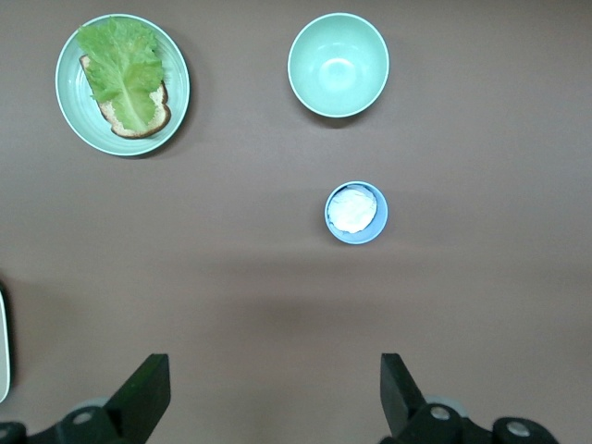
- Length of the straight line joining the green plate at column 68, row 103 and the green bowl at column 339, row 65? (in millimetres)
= 408
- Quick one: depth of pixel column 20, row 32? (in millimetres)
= 541
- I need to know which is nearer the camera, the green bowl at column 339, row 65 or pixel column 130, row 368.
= green bowl at column 339, row 65
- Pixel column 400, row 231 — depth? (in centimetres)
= 55.6
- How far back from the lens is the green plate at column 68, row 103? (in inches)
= 21.0
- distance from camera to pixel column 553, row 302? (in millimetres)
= 559
